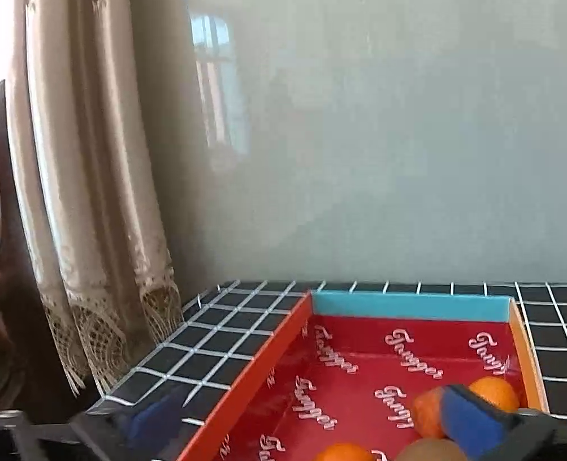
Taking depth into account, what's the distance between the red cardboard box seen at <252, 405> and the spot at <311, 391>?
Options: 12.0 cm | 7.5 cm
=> 7.5 cm
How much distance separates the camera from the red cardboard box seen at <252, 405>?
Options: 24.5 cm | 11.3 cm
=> 24.5 cm
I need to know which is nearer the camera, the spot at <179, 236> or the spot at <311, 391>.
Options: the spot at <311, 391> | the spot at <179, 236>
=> the spot at <311, 391>
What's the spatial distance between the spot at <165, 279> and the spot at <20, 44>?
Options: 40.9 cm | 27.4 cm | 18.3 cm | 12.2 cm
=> 40.9 cm
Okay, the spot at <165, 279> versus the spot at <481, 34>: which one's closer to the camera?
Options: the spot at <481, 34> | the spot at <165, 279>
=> the spot at <481, 34>
